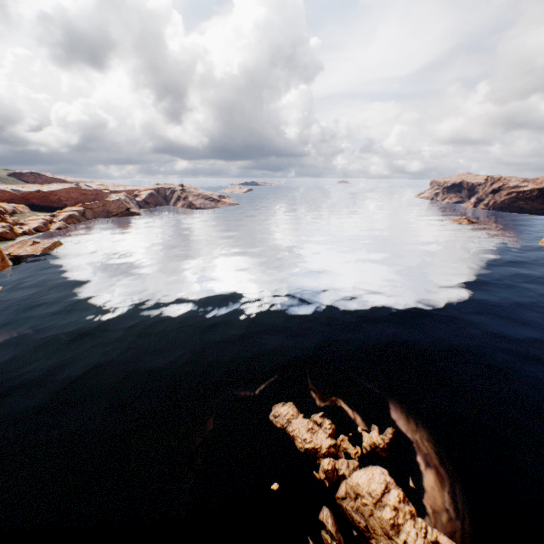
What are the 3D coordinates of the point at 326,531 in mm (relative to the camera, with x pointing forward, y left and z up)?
(15453, -3115, -14753)

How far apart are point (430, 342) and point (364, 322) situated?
788cm

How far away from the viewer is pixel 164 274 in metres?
53.3

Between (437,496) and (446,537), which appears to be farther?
(437,496)

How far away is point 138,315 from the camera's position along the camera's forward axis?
3844 cm

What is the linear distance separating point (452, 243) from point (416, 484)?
71.9 metres

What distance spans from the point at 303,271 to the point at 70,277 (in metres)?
44.5

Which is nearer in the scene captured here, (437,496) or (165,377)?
(437,496)

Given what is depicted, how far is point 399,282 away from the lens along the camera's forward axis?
4919 centimetres

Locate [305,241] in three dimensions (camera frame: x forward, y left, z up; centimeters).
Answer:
(7588, -937, 842)

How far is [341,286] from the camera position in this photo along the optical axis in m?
47.8

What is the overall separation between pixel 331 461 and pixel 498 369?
21.9 metres

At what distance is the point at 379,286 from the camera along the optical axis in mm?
47812

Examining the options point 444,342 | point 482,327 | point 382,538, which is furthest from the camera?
point 482,327

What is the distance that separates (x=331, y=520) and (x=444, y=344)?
2427 cm

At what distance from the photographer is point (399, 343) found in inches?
1267

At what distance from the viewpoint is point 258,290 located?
1821 inches

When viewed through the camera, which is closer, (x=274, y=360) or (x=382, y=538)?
(x=382, y=538)

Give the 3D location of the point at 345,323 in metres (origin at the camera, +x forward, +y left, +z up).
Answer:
(36.47, -9.86, -6.89)

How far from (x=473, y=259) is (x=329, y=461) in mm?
61550

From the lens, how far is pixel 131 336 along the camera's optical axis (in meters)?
33.8

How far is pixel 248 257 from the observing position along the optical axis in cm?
6256

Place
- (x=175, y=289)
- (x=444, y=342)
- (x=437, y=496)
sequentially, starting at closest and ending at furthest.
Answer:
1. (x=437, y=496)
2. (x=444, y=342)
3. (x=175, y=289)
